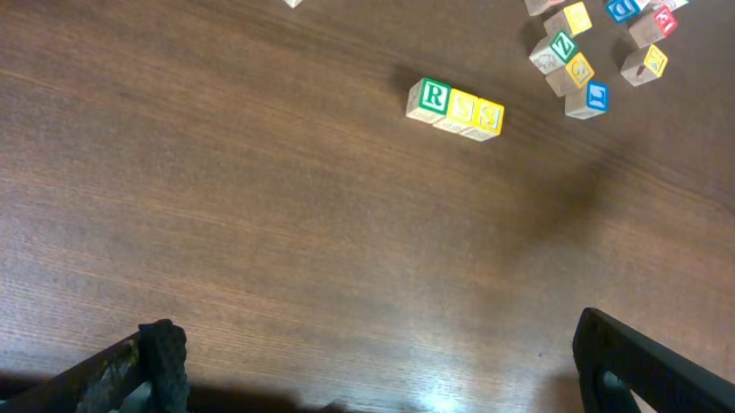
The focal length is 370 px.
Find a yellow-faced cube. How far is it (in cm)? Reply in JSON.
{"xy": [463, 102], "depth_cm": 35.8}
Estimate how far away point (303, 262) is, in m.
0.335
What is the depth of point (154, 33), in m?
0.307
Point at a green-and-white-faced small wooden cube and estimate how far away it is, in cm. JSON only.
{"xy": [427, 107], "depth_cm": 34.7}
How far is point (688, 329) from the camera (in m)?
0.476
